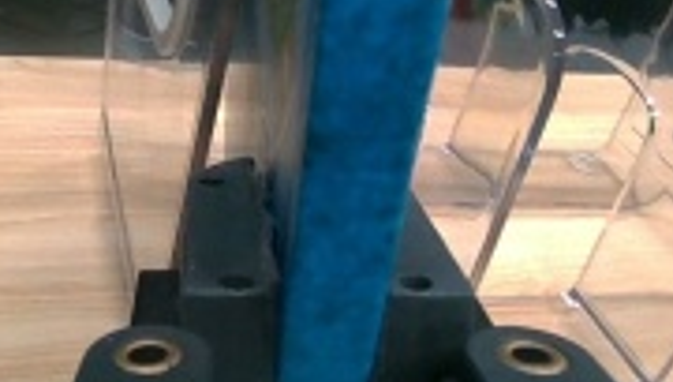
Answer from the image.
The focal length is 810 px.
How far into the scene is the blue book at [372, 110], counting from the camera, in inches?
about 2.5 in
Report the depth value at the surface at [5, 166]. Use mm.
about 291 mm
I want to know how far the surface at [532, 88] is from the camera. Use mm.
about 190 mm
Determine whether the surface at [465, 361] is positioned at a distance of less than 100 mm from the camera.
yes
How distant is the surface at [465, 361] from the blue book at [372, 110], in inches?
about 1.1 in
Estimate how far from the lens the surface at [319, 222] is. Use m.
about 0.068 m
